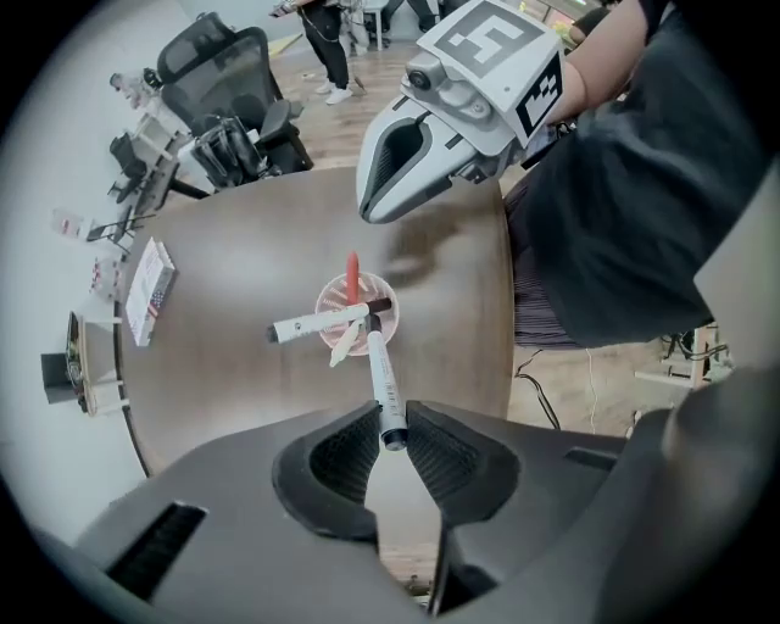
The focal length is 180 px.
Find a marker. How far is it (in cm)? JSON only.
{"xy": [280, 332], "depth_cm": 13.5}
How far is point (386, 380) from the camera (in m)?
0.128
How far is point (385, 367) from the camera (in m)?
0.137
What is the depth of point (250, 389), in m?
0.277
